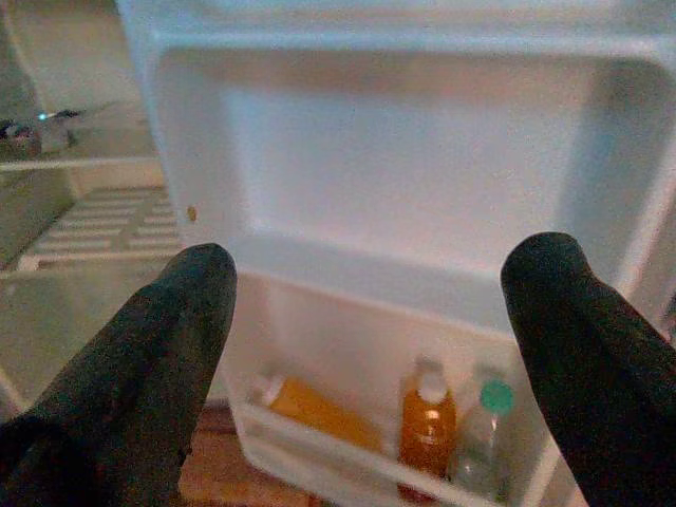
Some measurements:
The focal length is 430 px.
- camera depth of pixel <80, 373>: 0.061m.
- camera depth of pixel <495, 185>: 0.304m.
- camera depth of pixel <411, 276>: 0.366m.
